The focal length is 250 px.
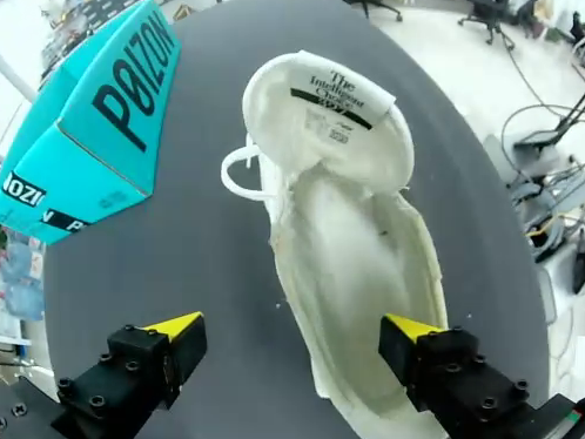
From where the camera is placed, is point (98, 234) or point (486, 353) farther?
point (98, 234)

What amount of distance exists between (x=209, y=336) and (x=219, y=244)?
0.289 ft

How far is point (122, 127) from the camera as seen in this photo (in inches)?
8.60

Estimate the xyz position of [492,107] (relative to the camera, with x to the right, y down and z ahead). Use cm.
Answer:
(134.0, -76.3, 113.0)

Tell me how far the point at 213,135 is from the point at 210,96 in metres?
0.083

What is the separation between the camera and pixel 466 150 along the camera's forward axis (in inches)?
8.88

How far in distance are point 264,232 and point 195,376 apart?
0.156 metres

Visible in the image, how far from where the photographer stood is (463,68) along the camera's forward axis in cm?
128.2

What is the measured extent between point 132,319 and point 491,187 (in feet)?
1.383

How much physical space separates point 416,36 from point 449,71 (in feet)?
1.643

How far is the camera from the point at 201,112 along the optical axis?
1.002 ft

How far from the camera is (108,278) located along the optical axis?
9.40 inches

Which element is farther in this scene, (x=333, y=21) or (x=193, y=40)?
(x=193, y=40)

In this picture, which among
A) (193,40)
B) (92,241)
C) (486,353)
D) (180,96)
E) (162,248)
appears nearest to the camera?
(486,353)

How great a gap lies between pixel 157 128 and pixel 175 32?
42.7 centimetres

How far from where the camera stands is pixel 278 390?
17.5cm

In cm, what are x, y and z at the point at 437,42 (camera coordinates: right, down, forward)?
(120.6, -149.1, 141.5)

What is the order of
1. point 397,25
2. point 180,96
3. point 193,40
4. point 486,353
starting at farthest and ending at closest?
1. point 397,25
2. point 193,40
3. point 180,96
4. point 486,353

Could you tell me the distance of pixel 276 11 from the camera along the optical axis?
41.2 cm

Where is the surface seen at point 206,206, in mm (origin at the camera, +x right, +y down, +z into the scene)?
(-90, -14, 248)

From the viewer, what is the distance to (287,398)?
171 millimetres

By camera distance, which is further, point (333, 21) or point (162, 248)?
point (333, 21)

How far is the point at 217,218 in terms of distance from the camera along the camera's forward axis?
241 millimetres
